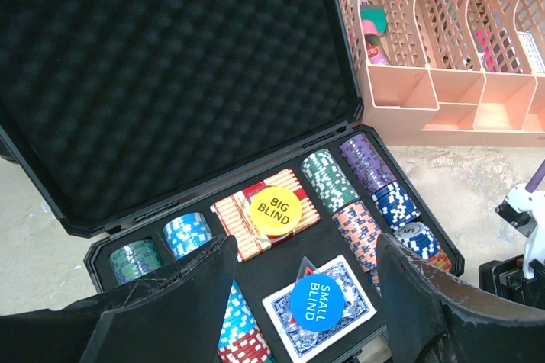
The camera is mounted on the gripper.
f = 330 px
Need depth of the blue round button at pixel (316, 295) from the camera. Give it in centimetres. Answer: 29.7 centimetres.
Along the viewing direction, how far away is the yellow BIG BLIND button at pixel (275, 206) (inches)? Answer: 12.7 inches.
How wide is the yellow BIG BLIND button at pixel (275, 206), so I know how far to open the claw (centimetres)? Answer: 4.9 centimetres.
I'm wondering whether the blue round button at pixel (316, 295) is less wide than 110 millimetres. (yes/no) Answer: Yes.
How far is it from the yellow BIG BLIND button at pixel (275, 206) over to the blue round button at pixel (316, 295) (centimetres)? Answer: 9.2 centimetres.
